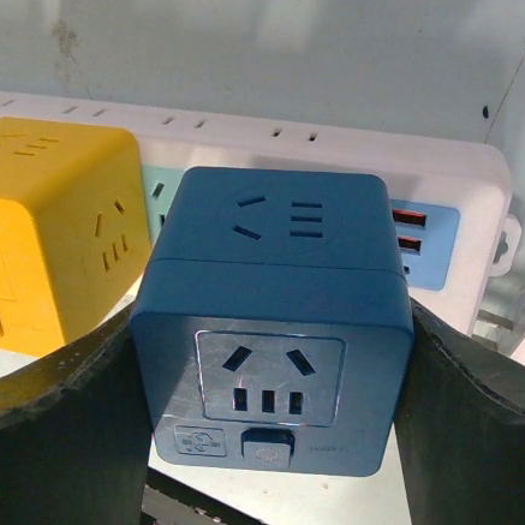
In this shot, the vertical image direction of the yellow adapter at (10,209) with respect to the blue cube plug is up.
To sit at the horizontal centre of the frame, the yellow adapter should move right.
Toward the power strip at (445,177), the blue cube plug must move in the image in this vertical direction: up.
